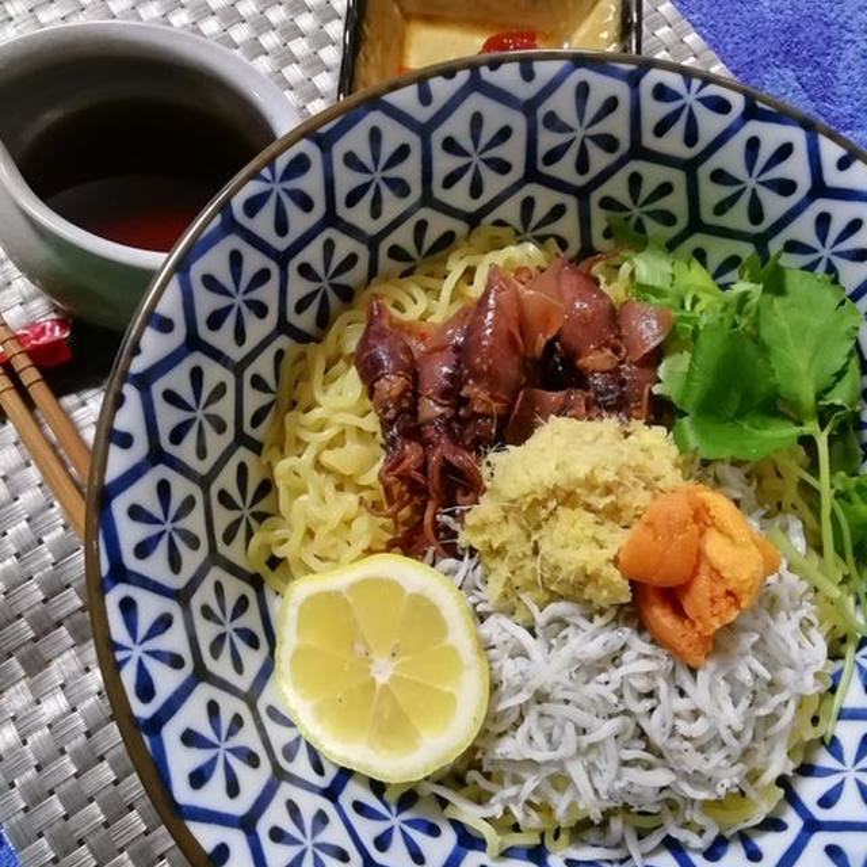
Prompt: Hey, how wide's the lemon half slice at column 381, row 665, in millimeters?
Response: around 57 millimeters

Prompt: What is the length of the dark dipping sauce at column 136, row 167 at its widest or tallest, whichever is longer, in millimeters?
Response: around 70 millimeters

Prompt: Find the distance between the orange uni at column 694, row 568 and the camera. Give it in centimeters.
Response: around 41.7 centimeters

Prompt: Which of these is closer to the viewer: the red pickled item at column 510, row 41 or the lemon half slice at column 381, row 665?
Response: the lemon half slice

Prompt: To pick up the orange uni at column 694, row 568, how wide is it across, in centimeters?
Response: around 3.9 centimeters

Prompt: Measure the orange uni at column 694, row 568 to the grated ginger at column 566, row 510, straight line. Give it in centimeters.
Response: around 3.5 centimeters

